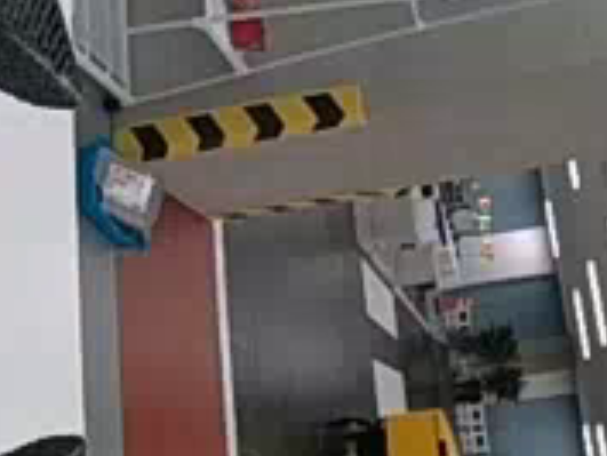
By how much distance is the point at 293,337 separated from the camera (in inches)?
163.33

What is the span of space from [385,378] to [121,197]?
5.28m

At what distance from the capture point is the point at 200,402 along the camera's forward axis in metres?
2.76

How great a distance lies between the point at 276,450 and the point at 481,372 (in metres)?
10.20

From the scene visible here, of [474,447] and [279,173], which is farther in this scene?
[474,447]

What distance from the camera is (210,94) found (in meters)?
2.34

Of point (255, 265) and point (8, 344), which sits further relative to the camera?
point (255, 265)

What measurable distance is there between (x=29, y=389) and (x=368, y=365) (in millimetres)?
6049

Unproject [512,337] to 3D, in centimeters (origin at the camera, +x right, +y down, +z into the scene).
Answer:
(382.7, 200.2, 1323.1)

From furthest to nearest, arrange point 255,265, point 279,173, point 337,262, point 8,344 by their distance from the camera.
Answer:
1. point 337,262
2. point 255,265
3. point 279,173
4. point 8,344

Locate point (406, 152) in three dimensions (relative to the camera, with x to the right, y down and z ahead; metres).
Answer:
(0.357, -0.257, 2.552)

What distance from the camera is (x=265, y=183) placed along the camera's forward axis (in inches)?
108.15

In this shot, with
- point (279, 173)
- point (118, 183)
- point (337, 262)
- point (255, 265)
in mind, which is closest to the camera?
point (118, 183)

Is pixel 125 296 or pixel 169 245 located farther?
pixel 169 245

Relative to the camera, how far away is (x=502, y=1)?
216.5 centimetres

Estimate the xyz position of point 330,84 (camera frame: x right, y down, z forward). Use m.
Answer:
(0.087, -0.428, 2.250)

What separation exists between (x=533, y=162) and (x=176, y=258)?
136.8 cm

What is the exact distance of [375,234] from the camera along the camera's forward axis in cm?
702.0

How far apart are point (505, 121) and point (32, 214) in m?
2.07

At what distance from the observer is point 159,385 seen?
2.47m

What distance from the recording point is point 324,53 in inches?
85.82

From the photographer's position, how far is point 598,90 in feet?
7.22

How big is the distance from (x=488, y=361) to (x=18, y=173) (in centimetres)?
1327.1
